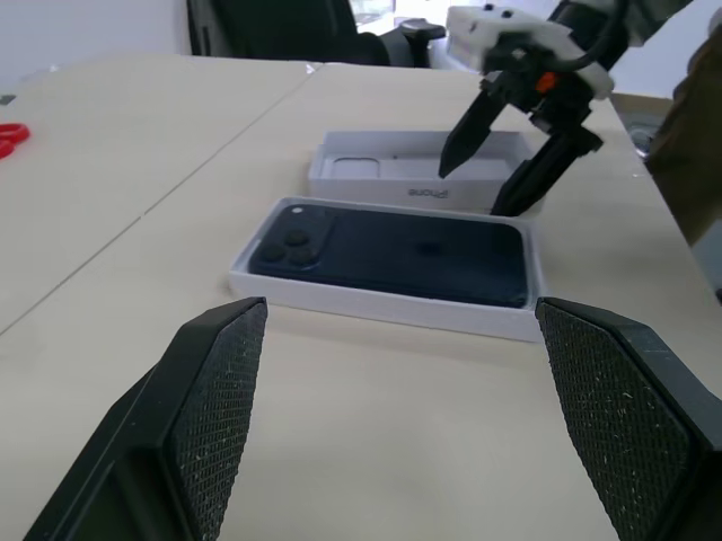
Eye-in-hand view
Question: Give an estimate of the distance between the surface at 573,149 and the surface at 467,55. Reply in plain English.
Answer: 8.7 cm

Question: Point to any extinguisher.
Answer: I don't see the extinguisher anywhere in the frame.

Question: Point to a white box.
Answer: 372,302

